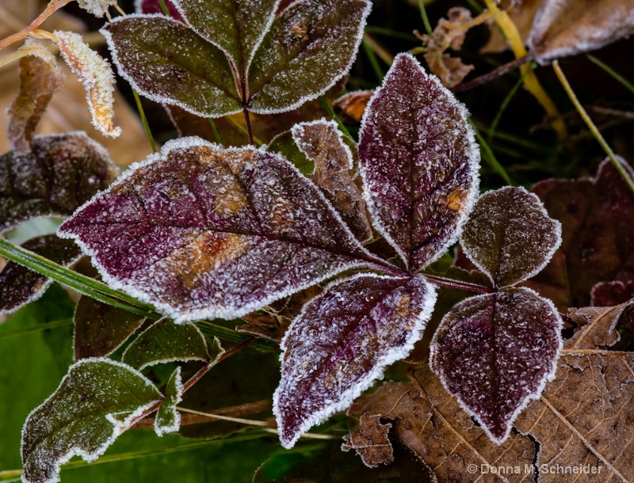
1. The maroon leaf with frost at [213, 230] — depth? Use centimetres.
14.0 cm
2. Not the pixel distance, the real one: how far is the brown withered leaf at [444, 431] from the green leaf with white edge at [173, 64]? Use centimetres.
8.5 cm
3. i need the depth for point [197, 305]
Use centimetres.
13.5 cm
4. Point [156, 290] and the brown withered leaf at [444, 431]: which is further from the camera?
The brown withered leaf at [444, 431]
